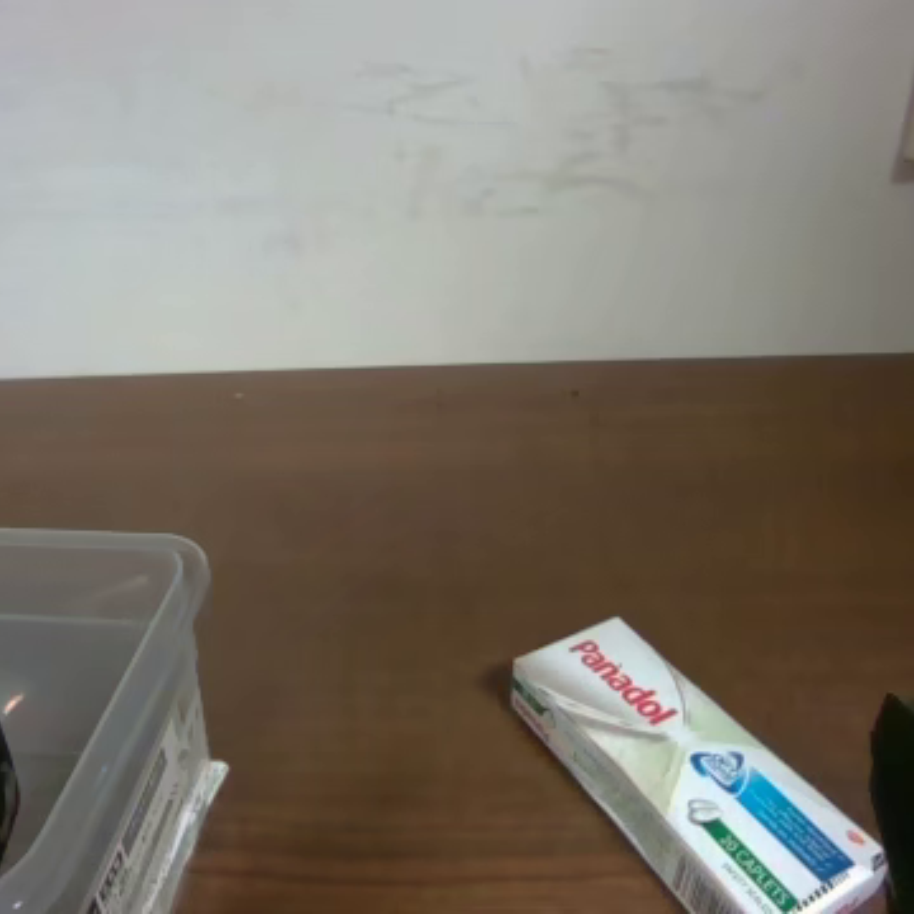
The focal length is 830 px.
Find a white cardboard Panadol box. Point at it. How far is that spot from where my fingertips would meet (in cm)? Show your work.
Where the fingertips would meet: at (407, 756), depth ≈ 9.5 cm
White cardboard Panadol box: at (747, 841), depth ≈ 23.7 cm
Forward = object depth - fingertip depth = 23.7 - 9.5 = 14.2 cm
Right of the fingertips ≈ 9.8 cm
Down from the fingertips ≈ 7.7 cm
Total distance = sqrt(forward^2 + right^2 + down^2) = sqrt(14.2^2 + 9.8^2 + 7.7^2) = 18.9 cm
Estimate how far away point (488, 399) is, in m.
0.57
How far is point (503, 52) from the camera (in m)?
0.52
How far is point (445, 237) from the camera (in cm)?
58.1
